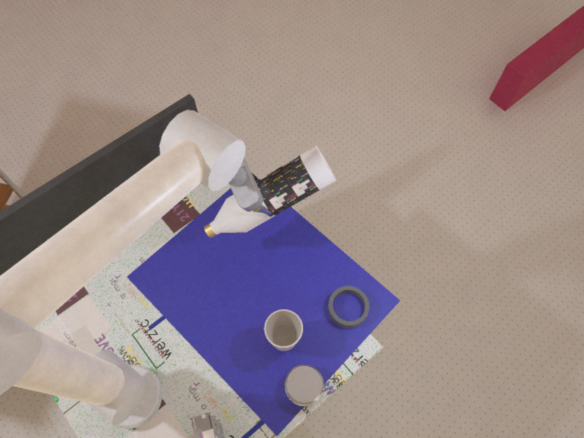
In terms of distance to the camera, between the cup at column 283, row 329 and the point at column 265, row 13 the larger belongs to the point at column 265, row 13.
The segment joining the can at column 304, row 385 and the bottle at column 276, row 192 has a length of 42 centimeters.
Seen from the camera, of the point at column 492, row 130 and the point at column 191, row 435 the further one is the point at column 492, row 130.
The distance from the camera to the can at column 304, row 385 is 113 centimeters.
